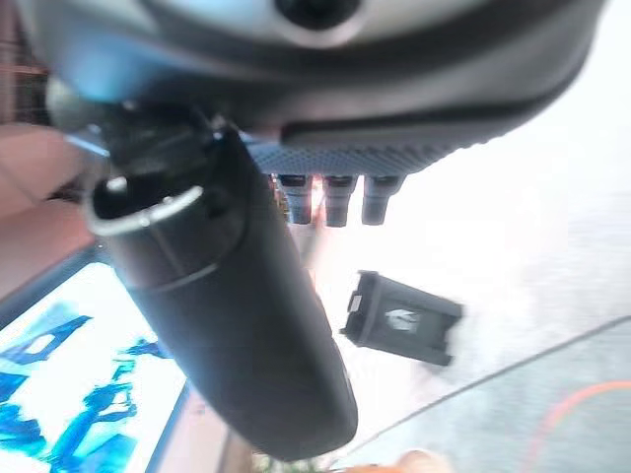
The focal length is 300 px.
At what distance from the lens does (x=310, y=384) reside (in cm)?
8.2

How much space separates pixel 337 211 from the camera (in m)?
0.15

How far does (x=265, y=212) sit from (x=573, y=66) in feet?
0.20

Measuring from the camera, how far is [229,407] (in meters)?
0.08

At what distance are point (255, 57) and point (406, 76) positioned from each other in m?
0.03

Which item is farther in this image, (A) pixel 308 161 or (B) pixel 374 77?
(A) pixel 308 161

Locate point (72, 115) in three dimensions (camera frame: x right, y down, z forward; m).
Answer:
(-0.042, -0.022, 0.051)

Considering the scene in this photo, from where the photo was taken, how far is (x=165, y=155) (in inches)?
2.05

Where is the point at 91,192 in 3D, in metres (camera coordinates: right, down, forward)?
(-0.043, -0.010, 0.058)

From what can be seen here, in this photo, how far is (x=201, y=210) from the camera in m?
0.05

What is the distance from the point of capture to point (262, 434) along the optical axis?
0.282 ft

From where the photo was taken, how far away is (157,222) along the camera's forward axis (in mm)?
51

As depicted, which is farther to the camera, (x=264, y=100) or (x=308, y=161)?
(x=308, y=161)

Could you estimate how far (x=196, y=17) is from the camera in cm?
4.1

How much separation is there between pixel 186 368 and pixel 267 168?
57 mm

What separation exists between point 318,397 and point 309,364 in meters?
0.01

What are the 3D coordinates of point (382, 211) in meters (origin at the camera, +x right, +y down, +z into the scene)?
(0.031, -0.016, 0.139)

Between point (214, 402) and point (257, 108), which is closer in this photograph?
point (257, 108)

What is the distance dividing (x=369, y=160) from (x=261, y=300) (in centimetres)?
4.7

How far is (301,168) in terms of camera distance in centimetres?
8.4

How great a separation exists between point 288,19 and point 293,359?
70mm
